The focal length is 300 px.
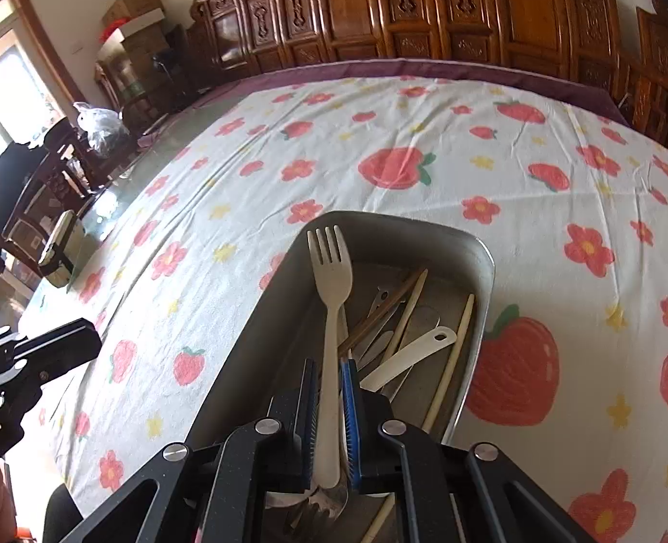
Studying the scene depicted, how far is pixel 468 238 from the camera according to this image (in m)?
0.159

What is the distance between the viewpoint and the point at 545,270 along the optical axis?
0.618 ft

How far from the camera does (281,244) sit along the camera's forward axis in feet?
0.887

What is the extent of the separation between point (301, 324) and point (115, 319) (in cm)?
24.7

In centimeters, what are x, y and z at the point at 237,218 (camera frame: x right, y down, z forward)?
(-10.5, -5.9, 31.4)

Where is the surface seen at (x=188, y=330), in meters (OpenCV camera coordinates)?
(-0.131, 0.051, 0.241)

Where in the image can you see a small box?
(58, 251)

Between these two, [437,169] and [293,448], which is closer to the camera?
[293,448]

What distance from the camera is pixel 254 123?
0.482 meters

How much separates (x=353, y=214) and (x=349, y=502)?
0.178m

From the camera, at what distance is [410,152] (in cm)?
30.9

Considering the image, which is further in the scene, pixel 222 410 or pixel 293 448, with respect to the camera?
pixel 222 410

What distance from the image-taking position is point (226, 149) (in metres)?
0.446

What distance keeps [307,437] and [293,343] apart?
0.427 feet

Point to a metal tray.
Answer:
(486, 270)

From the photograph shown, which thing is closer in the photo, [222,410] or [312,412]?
[312,412]

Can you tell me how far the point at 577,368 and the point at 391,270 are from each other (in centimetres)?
15.5

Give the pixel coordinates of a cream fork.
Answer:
(331,280)

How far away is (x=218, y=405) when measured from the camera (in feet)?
0.476

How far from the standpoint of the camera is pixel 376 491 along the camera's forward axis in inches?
2.46
